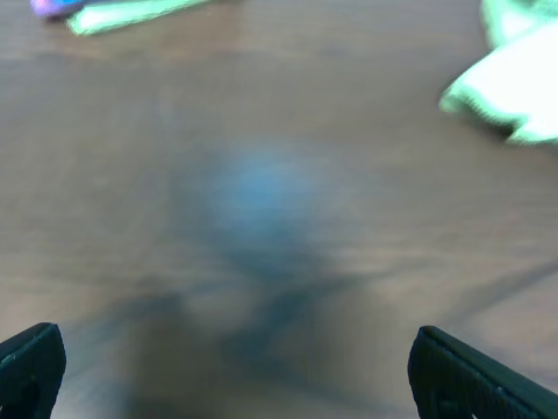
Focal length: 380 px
**Question:** Tell the distance of the fingers tips to the loosely green microfibre cloth @ <102, 16>. Answer in cm. No need to be exact. Digits only.
**Answer:** 29

